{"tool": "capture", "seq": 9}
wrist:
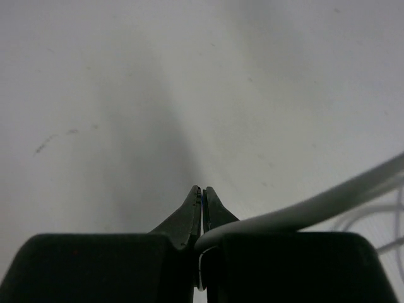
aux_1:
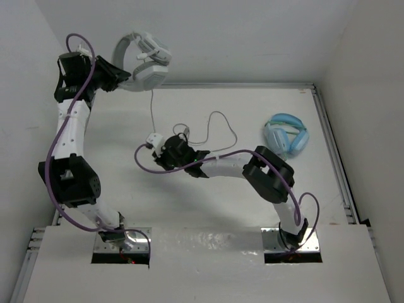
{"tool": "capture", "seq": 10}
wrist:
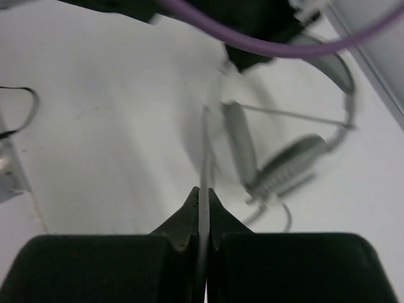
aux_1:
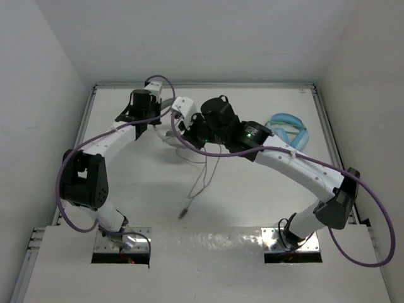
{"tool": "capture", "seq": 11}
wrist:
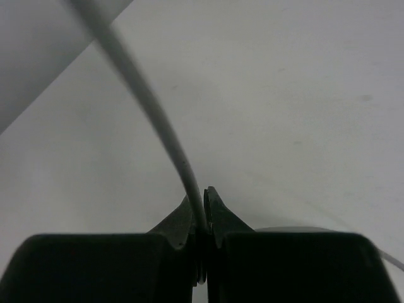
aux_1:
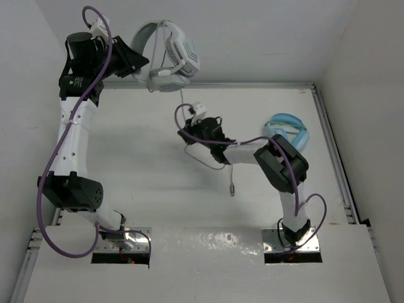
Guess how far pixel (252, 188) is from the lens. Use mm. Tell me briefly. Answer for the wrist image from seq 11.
249 millimeters from the camera.
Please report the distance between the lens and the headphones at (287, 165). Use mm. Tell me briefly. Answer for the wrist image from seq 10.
284 millimeters, roughly.
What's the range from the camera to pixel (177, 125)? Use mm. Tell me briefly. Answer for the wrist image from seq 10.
Roughly 462 millimeters from the viewpoint.
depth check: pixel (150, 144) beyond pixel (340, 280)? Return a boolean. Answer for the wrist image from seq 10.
true
